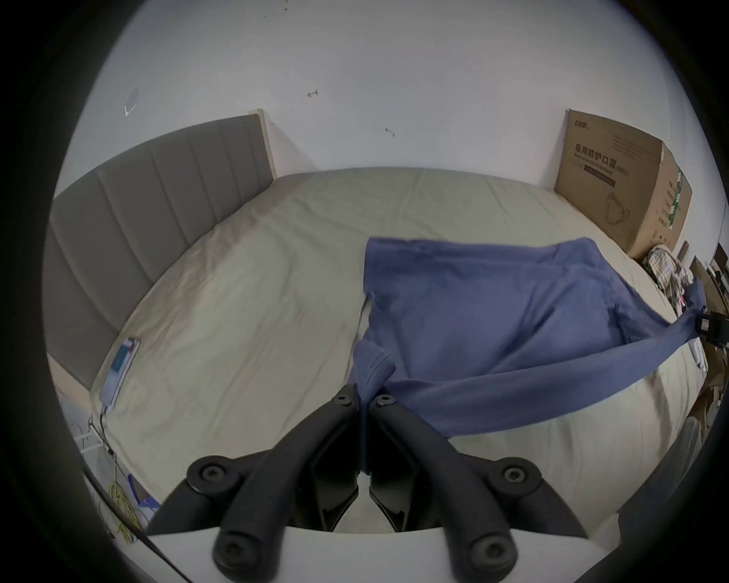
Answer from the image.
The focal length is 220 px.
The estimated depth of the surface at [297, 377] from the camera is 8.5 inches.
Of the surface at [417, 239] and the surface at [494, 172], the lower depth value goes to the surface at [417, 239].
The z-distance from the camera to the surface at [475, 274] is 11.7 inches.
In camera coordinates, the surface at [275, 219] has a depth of 20.4 inches.
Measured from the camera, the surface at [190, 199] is 18.0 inches away.
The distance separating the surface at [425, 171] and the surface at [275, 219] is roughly 26.3 inches.
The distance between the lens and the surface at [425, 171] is 32.0 inches.
